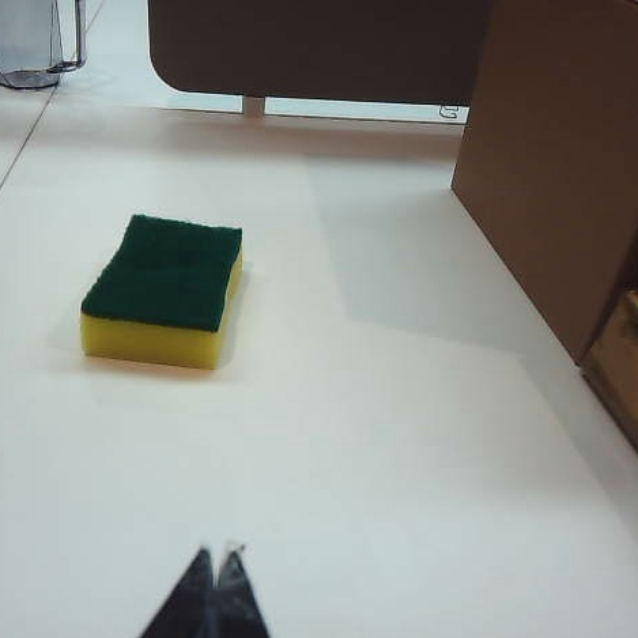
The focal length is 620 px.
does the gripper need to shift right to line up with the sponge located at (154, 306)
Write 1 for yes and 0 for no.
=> 0
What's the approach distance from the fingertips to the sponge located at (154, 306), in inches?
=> Around 8.5 in
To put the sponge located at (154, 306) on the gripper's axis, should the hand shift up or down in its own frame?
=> Down
